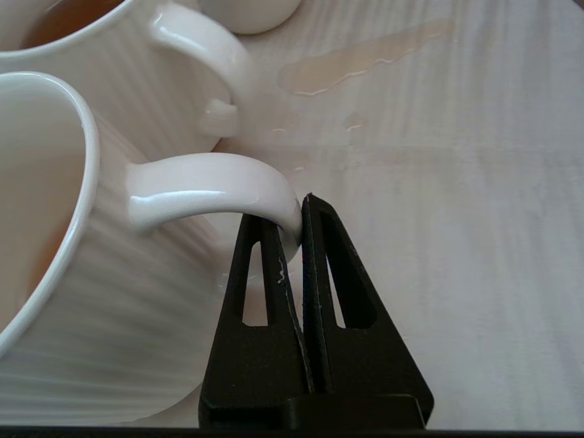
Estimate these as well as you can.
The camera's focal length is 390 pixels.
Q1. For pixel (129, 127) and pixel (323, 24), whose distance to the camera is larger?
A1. Between pixel (129, 127) and pixel (323, 24), the greater distance from the camera belongs to pixel (323, 24).

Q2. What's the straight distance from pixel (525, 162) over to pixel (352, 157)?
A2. Going straight from pixel (525, 162) to pixel (352, 157) covers 7.5 centimetres.

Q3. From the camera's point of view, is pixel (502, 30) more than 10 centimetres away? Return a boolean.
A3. true

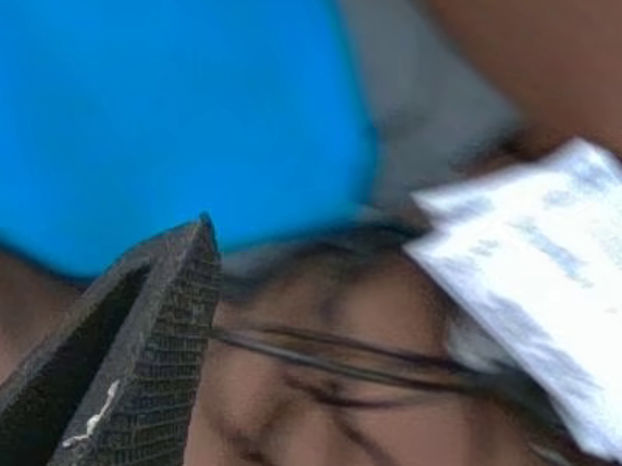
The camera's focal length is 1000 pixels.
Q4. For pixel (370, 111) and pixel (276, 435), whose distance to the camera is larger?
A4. Between pixel (370, 111) and pixel (276, 435), the greater distance from the camera belongs to pixel (370, 111).

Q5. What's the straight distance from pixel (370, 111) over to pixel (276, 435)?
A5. Going straight from pixel (370, 111) to pixel (276, 435) covers 24.3 centimetres.

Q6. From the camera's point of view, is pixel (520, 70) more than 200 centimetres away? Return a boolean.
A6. false

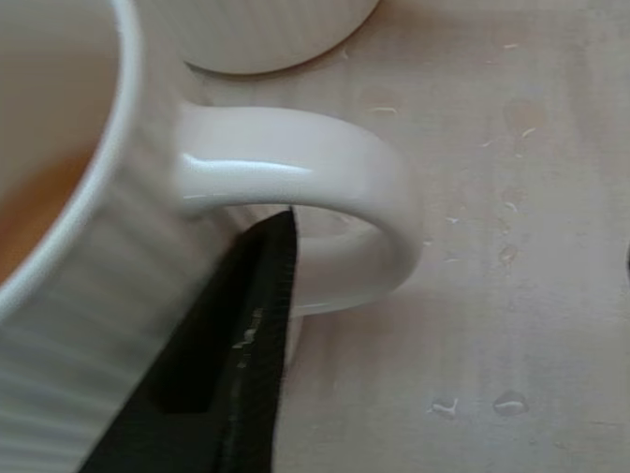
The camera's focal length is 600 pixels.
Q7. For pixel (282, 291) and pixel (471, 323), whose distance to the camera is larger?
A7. Between pixel (282, 291) and pixel (471, 323), the greater distance from the camera belongs to pixel (471, 323).

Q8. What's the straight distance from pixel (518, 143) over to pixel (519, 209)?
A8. Going straight from pixel (518, 143) to pixel (519, 209) covers 2.1 centimetres.

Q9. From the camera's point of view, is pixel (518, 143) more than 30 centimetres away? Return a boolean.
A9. false

